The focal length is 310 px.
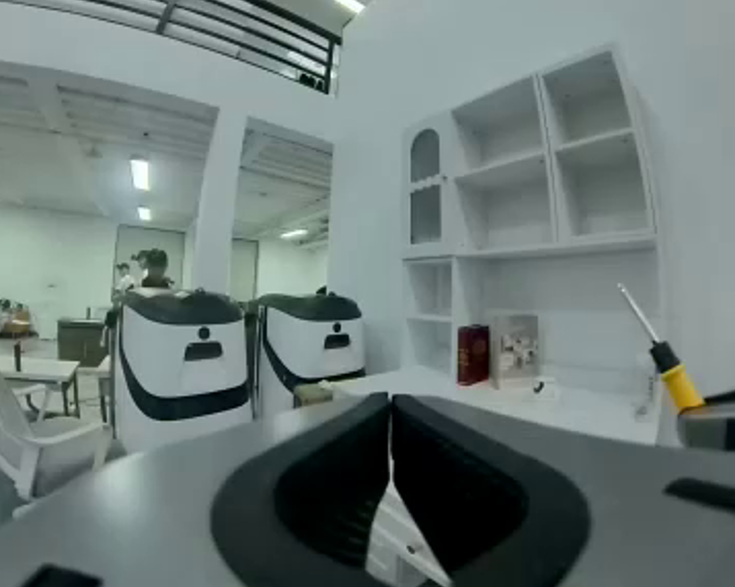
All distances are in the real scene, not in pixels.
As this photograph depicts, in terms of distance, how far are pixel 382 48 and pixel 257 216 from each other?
314.9 centimetres

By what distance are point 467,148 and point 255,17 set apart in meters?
2.558

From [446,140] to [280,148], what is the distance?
2.477 m

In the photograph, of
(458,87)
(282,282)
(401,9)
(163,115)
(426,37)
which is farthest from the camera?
(282,282)

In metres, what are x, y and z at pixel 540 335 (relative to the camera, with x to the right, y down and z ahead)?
(0.691, 0.187, 1.153)

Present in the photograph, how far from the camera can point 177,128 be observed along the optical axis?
2.646m

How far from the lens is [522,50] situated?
1.099 m

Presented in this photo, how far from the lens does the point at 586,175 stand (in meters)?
0.958

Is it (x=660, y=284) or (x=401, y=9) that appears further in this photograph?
(x=401, y=9)

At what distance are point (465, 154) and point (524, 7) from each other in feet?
2.981

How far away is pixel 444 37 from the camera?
1.486 meters

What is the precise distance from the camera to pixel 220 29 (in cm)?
202.1

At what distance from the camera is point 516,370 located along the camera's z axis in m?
1.118

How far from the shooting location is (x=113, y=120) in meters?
2.385

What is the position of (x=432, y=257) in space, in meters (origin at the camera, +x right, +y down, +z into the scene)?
(0.274, -0.149, 1.288)

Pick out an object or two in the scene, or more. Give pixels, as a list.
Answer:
- screwdriver (668,372)

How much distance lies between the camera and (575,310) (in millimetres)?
1039

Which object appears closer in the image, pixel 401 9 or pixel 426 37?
pixel 426 37
